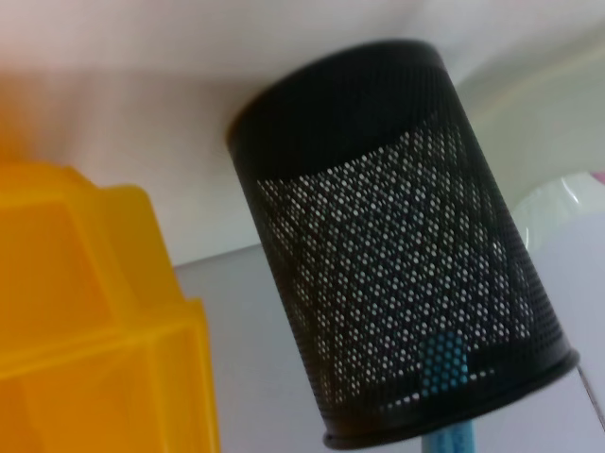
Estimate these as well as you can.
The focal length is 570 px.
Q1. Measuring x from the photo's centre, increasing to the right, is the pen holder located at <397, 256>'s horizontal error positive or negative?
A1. Positive.

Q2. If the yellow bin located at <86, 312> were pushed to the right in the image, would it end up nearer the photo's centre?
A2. Yes.

